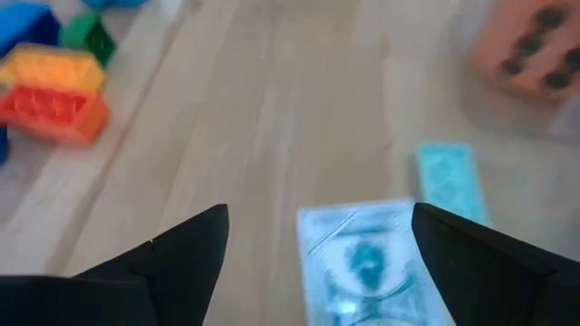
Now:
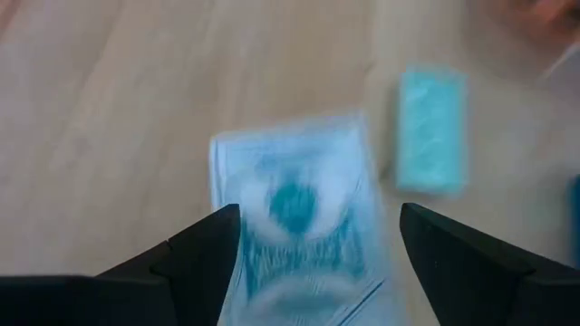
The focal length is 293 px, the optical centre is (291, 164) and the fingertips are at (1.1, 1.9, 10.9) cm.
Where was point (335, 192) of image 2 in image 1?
[399, 260]
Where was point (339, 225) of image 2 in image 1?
[403, 286]
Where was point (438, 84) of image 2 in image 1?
[448, 153]
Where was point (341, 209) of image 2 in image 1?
[404, 274]
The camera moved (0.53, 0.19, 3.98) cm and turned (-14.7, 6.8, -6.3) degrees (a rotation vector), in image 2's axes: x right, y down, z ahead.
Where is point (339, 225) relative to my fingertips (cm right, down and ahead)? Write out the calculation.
In image 1: (403, 286)
Lens distortion: too large to triangulate
Depth by eye ≈ 11.8 cm
Right of the camera = (x − centre x) × depth / focal length = (339 − 291) × 11.8 / 293 = 1.9 cm
Down from the camera = (y − centre y) × depth / focal length = (225 − 164) × 11.8 / 293 = 2.5 cm
From the fingertips = (right, down, depth) − fingertips = (1.9, 2.5, 11.8) − (1.1, 1.9, 10.9) = (0.8, 0.6, 0.9) cm
Between the fingers? maybe
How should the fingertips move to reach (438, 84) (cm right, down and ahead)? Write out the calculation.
In image 1: (448, 153)
Lens distortion: small
With the camera's turn undone = (448, 153) rotated by (14.7, -6.8, 6.3) degrees = (415, 94)
Disparity in x = 415 − 438 = -23 px
Pixels from centre = 415 − 291 = 124 px
Depth = (focal length × move right − pixels from centre × move ahead) / disparity = (293 × 0.53 − 124 × 3.98) / (-23) = (155.29 − 493.52) / (-23) = -338.23 / (-23) = 14.7 cm
Right of the camera = (x − centre x) × depth / focal length = (438 − 291) × 14.7 / 293 = 7.4 cm
Down from the camera = (y − centre y) × depth / focal length = (84 − 164) × 14.7 / 293 = -4.0 cm
From the fingertips = (right, down, depth) − fingertips = (7.4, -4.0, 14.7) − (1.1, 1.9, 10.9) = (6.3, -5.9, 3.8) cm
Between the fingers? no
